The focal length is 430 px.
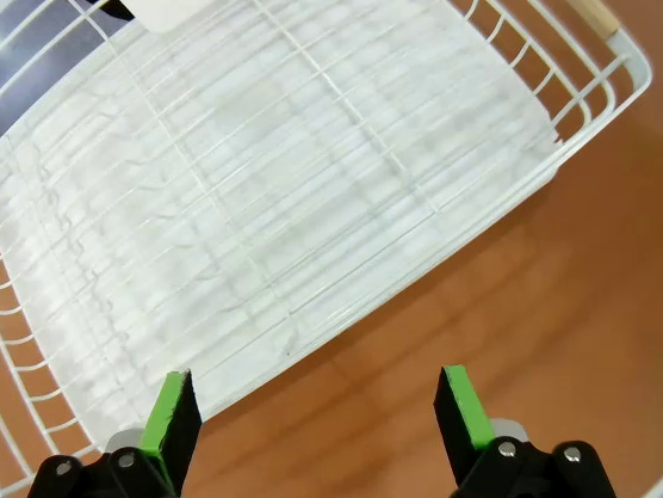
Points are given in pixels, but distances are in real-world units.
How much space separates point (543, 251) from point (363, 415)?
0.167 metres

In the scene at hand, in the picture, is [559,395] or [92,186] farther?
[92,186]

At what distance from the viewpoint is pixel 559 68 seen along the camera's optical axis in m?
0.293

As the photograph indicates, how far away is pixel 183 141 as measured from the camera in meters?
0.304

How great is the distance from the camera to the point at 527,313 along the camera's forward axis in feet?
0.901

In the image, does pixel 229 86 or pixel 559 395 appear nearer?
pixel 559 395

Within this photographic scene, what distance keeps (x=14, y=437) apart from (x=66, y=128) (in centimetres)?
27.5

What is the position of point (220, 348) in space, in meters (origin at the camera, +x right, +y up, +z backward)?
(-0.076, -0.067, -0.282)

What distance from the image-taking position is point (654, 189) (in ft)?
0.920

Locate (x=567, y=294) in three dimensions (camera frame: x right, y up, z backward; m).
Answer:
(0.167, -0.031, -0.275)

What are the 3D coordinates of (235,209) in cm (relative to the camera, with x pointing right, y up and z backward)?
(-6.6, 2.8, -29.4)

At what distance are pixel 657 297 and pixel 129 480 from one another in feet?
1.175

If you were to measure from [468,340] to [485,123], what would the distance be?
15.3 centimetres

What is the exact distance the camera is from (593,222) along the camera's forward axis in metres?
0.280

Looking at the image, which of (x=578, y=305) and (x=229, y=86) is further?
(x=229, y=86)

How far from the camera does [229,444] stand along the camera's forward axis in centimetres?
27.2

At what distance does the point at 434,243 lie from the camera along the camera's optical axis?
0.284 meters

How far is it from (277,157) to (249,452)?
0.206m

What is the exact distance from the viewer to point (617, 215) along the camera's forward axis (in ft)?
0.917

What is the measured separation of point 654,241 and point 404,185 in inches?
8.25

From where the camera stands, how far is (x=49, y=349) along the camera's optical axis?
0.946ft
